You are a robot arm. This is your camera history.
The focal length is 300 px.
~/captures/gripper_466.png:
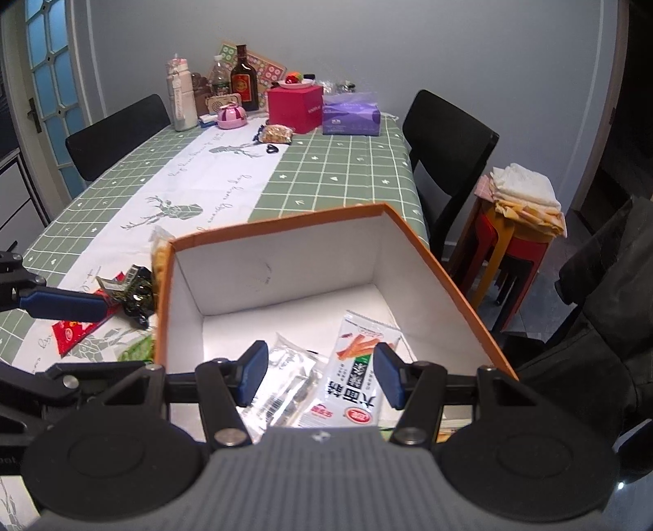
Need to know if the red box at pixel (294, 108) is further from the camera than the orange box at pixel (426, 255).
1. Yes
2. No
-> 1
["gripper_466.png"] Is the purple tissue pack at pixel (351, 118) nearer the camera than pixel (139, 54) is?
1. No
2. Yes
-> 2
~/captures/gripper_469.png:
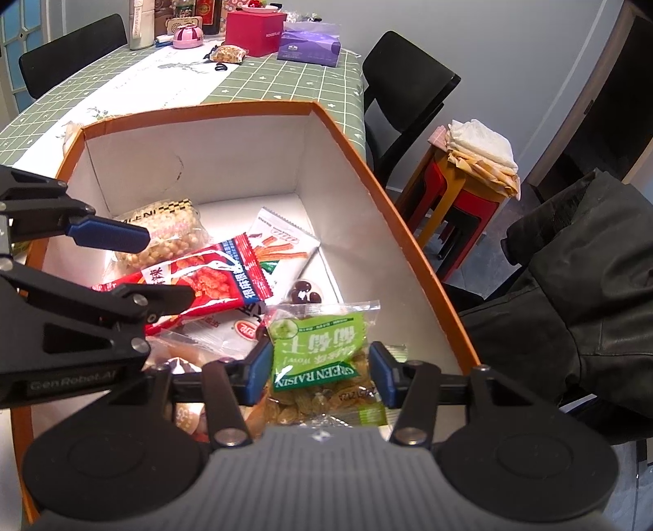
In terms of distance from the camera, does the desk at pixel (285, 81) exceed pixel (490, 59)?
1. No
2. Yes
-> 1
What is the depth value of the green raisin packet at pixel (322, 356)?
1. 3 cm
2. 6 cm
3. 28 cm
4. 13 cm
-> 4
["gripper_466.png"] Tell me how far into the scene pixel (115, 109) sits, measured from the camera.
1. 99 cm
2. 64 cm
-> 1
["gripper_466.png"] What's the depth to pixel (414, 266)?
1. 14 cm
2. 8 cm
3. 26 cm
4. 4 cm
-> 3
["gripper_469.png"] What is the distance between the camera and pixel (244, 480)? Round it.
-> 4 cm
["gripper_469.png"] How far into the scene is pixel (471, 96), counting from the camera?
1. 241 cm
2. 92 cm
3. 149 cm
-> 2
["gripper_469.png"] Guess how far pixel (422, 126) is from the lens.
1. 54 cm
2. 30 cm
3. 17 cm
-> 1
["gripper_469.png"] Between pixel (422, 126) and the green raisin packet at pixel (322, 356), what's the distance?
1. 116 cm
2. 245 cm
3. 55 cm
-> 3
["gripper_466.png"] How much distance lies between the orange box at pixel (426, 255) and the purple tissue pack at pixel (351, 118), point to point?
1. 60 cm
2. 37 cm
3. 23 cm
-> 1
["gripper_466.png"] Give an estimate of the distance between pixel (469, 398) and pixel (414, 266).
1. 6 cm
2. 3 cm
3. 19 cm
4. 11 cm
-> 3
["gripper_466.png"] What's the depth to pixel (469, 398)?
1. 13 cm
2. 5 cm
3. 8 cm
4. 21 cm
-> 3
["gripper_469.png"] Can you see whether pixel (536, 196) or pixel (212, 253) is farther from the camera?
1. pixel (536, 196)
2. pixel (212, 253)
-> 1
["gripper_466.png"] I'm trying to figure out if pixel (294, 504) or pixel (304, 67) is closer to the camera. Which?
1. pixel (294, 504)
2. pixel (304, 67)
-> 1
